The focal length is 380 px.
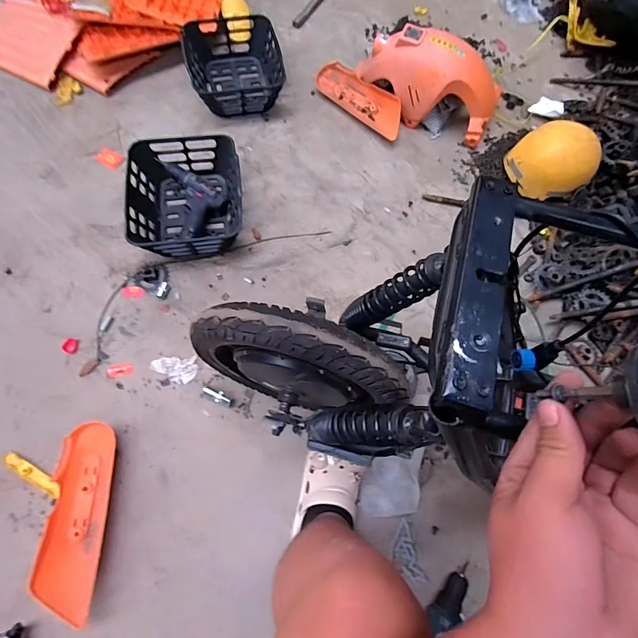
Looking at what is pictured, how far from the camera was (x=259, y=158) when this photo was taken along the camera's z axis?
1.151m

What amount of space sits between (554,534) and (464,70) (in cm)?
124.5

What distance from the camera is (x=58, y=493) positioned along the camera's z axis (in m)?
0.738

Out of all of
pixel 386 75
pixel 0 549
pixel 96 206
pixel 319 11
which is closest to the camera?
pixel 0 549

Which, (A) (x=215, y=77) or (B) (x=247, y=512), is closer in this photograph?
(B) (x=247, y=512)

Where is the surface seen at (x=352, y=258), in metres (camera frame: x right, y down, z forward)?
(0.091, -0.163, 1.032)

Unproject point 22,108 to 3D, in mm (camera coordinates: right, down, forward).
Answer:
(-920, -654, 1191)

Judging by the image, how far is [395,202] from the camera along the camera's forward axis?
1114 mm

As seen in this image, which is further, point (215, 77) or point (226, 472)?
point (215, 77)

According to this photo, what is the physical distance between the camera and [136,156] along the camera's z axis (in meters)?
1.005

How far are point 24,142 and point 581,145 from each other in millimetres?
1602

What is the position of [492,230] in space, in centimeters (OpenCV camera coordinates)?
(14.0, -7.1, 31.1)

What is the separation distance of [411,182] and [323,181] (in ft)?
0.870

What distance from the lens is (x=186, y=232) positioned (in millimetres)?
971

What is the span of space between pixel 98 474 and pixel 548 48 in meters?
2.043

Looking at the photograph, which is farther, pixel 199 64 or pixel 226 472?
pixel 199 64

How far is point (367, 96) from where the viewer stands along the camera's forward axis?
124.4 centimetres

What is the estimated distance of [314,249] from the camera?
1.035 meters

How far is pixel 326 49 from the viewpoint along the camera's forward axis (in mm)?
1389

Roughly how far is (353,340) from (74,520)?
65.5cm

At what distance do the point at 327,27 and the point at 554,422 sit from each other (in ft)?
5.563

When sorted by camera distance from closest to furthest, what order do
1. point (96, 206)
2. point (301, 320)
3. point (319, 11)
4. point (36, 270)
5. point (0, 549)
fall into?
point (301, 320) < point (0, 549) < point (36, 270) < point (96, 206) < point (319, 11)

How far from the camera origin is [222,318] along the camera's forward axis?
547 mm
